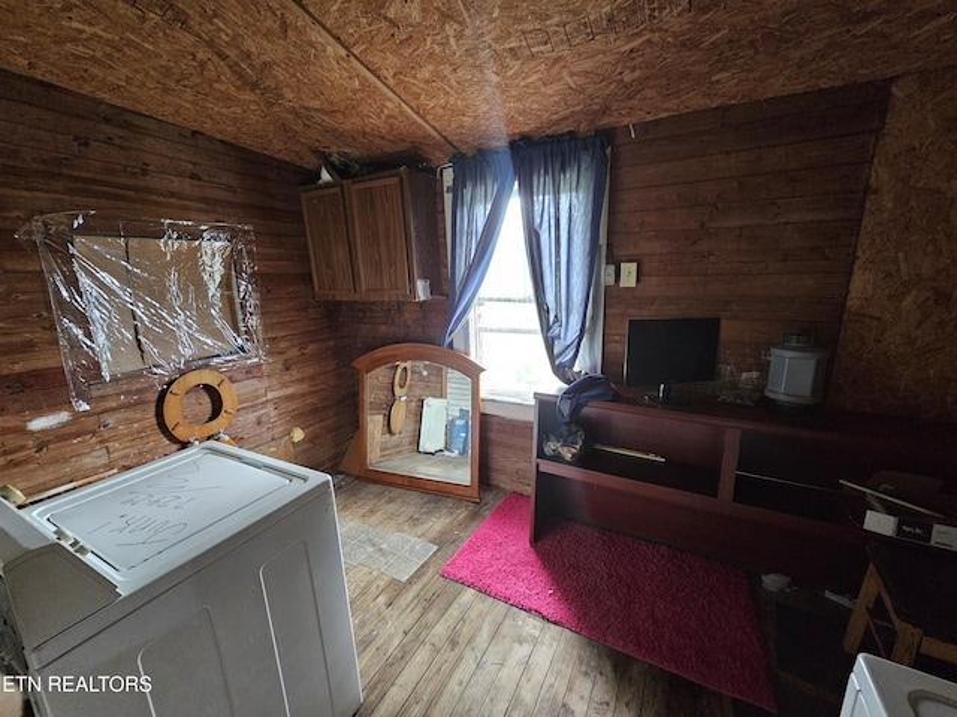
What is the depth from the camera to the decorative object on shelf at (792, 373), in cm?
172.6
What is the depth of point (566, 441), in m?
2.08
